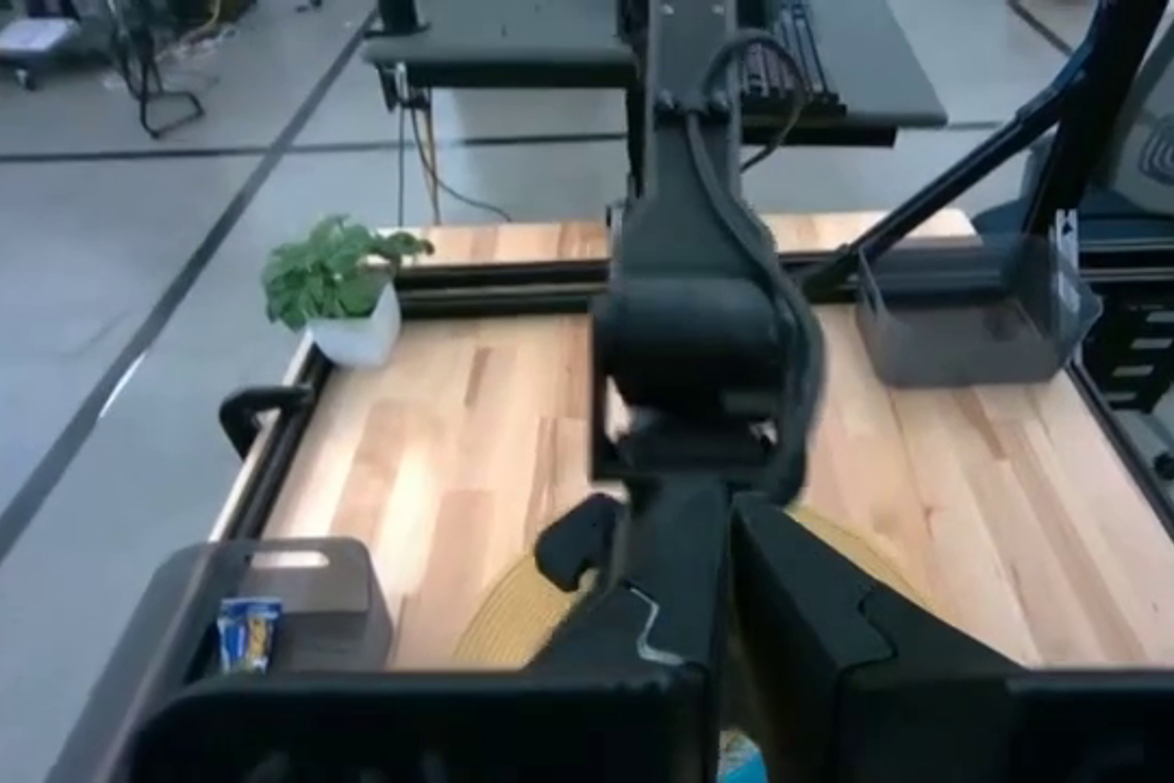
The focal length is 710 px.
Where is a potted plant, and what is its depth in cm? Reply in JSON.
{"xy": [331, 292], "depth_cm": 61.4}
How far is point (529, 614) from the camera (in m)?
0.510
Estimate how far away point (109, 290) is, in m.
2.184
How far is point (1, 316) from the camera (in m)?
2.096
